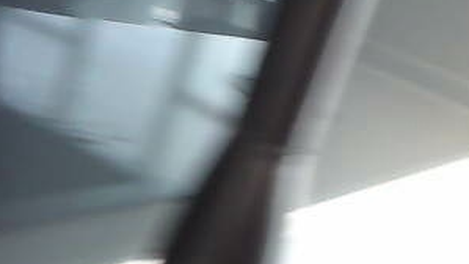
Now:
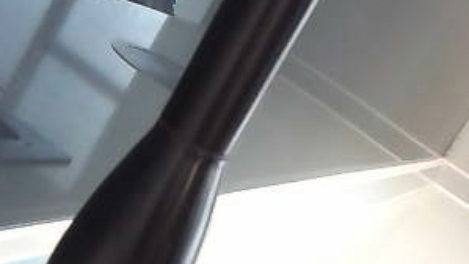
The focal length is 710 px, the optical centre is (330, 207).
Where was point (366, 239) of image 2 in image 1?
out of view
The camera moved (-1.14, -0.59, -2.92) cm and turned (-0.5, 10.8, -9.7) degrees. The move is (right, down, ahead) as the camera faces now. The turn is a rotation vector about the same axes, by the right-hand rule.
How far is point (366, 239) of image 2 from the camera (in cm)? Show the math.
In image 1: out of view, so can't triangulate
Estimated depth ≈ 78.7 cm
